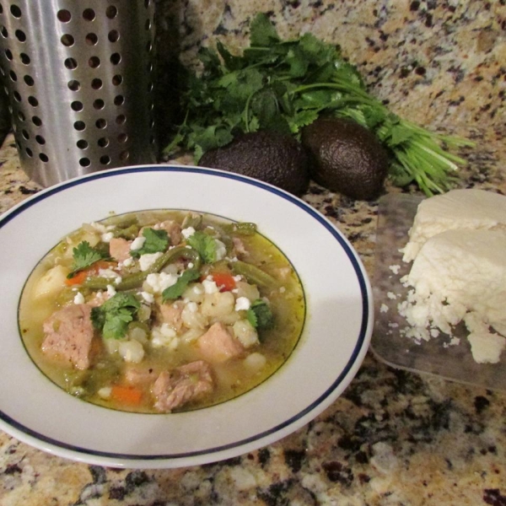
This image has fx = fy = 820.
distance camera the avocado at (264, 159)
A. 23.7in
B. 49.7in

A

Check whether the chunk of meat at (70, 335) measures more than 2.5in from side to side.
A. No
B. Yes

A

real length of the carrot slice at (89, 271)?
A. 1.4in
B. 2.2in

A

